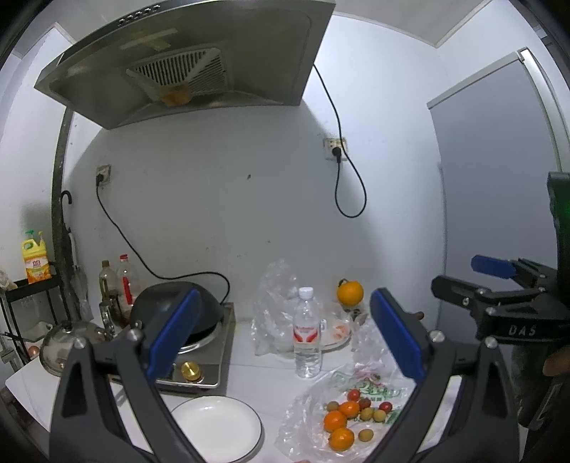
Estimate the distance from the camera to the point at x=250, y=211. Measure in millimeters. 771 millimetres
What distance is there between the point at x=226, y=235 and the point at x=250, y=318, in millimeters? 328 millimetres
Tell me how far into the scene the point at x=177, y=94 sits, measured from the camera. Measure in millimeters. 544 millimetres
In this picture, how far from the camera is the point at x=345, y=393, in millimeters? 353 millimetres
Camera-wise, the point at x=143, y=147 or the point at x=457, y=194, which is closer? The point at x=457, y=194
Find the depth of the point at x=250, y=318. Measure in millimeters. 783 millimetres
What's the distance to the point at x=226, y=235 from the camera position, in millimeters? 766 millimetres
